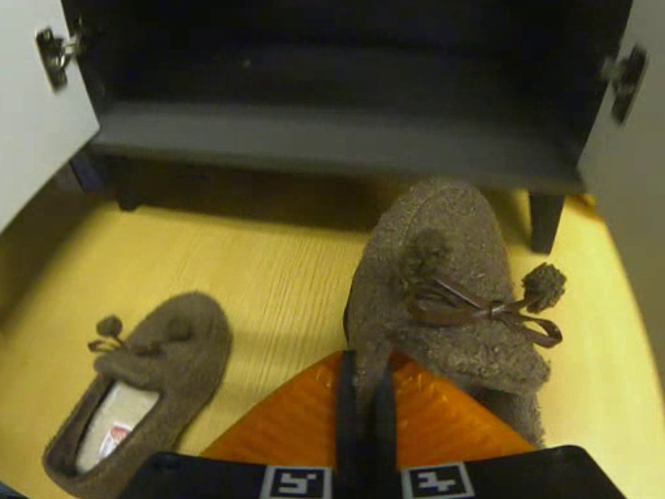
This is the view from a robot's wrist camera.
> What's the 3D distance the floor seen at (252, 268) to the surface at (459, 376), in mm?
291
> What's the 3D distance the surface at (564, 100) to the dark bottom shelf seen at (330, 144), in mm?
230
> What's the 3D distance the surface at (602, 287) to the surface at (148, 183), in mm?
545
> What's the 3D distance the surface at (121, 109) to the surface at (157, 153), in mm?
104
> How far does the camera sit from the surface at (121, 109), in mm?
381
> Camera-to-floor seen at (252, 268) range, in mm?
403
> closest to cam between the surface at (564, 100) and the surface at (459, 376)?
surface at (459, 376)
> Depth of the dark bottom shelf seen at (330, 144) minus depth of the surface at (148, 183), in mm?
-157
